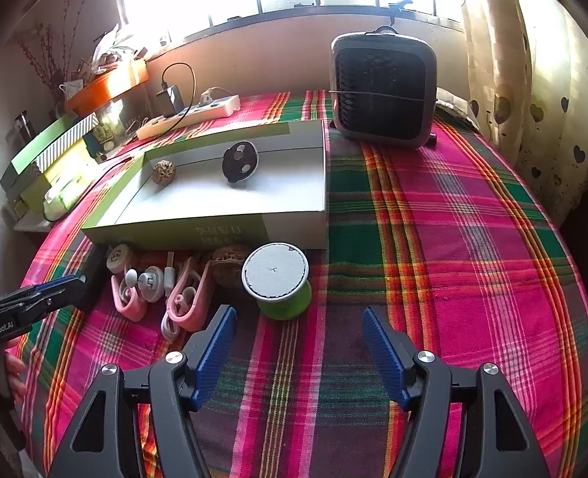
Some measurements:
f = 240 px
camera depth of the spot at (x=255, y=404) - 4.0 in
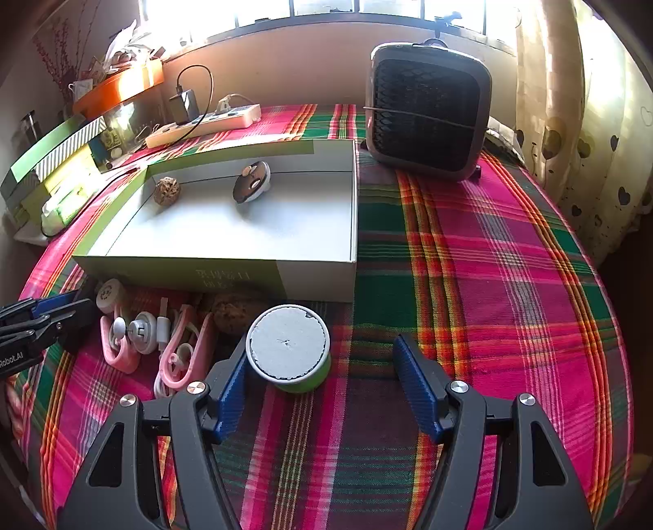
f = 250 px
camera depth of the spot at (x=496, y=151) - 11.5 in
